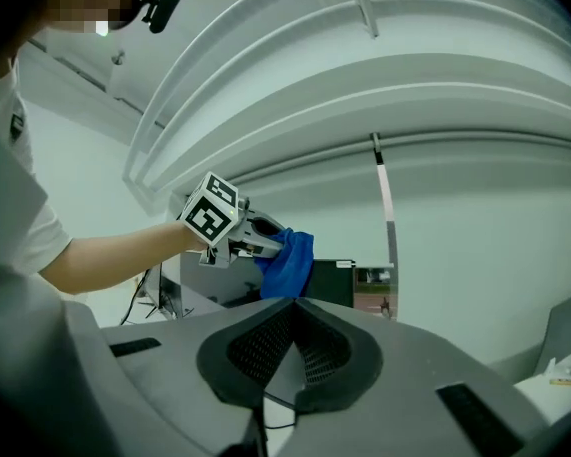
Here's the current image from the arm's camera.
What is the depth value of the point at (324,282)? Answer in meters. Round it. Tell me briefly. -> 0.24 meters.
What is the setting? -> An indoor room with pale walls
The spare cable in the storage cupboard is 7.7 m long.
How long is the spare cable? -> The spare cable is 7.7 m long.
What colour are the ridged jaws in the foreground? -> Black or dark grey
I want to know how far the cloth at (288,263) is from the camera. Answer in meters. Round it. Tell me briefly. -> I'd say 0.26 meters.
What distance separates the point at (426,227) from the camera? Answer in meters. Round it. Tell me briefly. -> Looks like 0.48 meters.
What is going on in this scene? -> A person's arm reaches in from the left beside a gripper device that has a cube of black-and-white markers on it. The device is holding crumpled blue material. Pale walls are behind, and the dark jaws of another gripper are in the foreground.
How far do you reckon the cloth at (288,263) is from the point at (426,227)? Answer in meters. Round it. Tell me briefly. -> 0.61 meters
